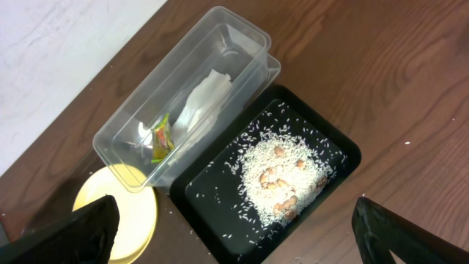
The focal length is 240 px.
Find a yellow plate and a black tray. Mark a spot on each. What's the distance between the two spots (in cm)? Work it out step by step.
Yellow plate: pixel (137, 205), depth ≈ 44.6 cm
Black tray: pixel (206, 196), depth ≈ 42.2 cm
Gap across the image ≈ 13.5 cm
Depth gap = 44.6 − 42.2 = 2.4 cm
Distance = √(gap across the image² + depth gap²) = √(13.5² + 2.4²) = 13.7 cm
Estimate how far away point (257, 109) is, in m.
0.437
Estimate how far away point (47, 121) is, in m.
0.556
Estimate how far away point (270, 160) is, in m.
0.409
